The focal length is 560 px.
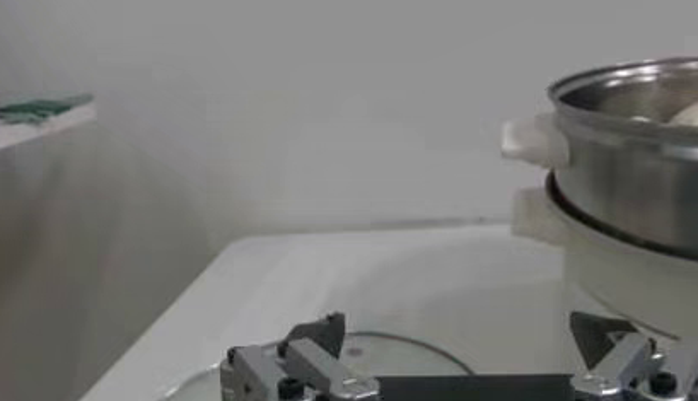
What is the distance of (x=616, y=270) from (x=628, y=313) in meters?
0.029

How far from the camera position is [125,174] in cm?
83.1

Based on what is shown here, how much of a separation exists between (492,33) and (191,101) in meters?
0.399

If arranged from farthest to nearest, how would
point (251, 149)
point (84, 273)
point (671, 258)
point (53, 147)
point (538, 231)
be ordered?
1. point (84, 273)
2. point (53, 147)
3. point (251, 149)
4. point (538, 231)
5. point (671, 258)

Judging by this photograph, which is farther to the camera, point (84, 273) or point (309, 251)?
point (84, 273)

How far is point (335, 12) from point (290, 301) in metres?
0.346

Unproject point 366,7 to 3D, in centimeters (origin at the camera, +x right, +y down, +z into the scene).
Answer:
(2.2, -23.3, 67.7)

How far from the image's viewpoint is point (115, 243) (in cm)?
87.6

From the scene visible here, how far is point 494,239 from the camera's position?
0.686 metres

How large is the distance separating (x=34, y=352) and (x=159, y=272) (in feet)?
0.935

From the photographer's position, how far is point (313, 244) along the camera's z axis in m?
0.751

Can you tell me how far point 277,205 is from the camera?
2.621 ft

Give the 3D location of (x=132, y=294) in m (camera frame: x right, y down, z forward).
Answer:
(-0.323, 0.141, 0.903)

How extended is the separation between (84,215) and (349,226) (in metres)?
0.389

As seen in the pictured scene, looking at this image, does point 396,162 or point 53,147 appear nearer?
point 396,162

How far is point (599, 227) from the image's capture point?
0.329m

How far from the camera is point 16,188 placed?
87.7 cm

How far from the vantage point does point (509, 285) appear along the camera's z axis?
578 millimetres

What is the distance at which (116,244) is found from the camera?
2.877 feet

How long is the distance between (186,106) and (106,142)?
13.3cm

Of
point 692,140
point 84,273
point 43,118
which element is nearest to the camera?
point 692,140

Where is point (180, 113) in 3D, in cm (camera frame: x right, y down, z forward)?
(-22.0, -11.6, 78.0)

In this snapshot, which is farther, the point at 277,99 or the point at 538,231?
the point at 277,99
